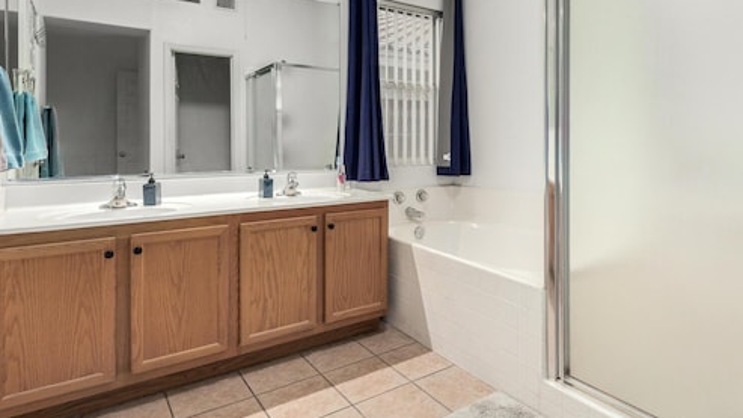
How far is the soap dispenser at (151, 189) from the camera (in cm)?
227.9
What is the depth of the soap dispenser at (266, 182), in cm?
263.5
